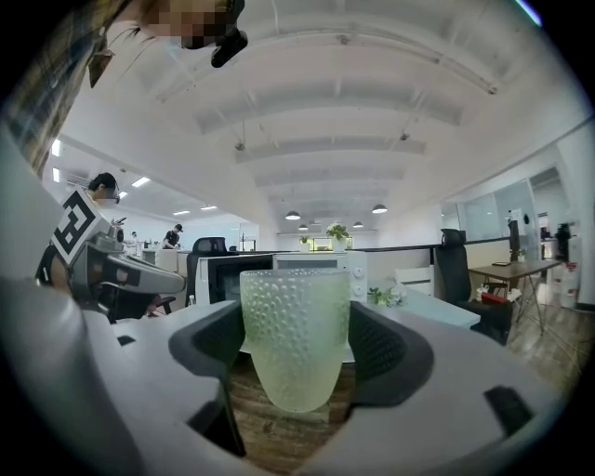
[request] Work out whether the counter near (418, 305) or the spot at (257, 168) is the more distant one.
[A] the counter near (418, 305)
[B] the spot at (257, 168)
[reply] [B] the spot at (257, 168)
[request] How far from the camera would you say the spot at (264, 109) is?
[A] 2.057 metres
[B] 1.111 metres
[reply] [A] 2.057 metres
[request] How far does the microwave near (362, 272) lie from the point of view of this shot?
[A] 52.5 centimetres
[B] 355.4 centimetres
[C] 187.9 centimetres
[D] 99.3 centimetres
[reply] [A] 52.5 centimetres
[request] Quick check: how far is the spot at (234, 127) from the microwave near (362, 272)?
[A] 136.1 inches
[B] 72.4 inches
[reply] [A] 136.1 inches
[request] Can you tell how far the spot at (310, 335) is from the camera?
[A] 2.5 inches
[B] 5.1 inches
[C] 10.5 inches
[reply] [A] 2.5 inches
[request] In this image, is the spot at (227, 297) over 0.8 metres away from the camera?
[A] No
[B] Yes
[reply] [A] No
